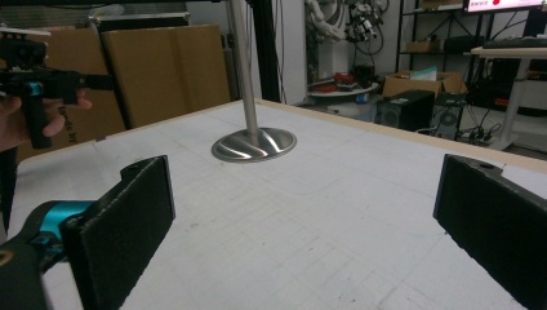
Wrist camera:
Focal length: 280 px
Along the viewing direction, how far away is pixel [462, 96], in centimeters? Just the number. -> 170.7
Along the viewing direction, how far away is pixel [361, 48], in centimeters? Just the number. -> 353.0
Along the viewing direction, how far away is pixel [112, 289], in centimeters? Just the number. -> 6.5
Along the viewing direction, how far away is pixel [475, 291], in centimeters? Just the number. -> 19.4
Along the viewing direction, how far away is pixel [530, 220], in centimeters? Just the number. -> 5.5
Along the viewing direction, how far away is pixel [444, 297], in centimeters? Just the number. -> 19.2
